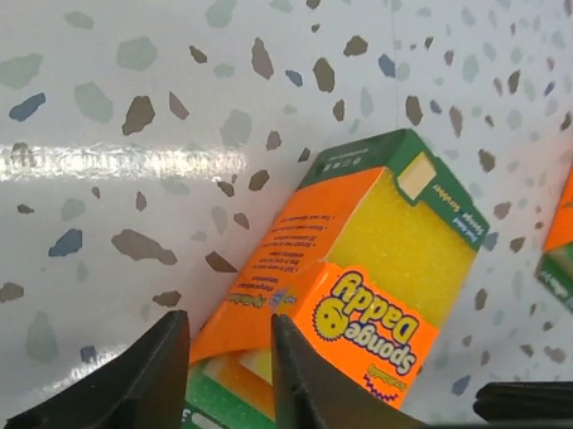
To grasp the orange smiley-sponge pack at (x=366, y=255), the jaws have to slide right.
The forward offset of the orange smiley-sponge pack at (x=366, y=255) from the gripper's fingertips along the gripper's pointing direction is 5 cm.
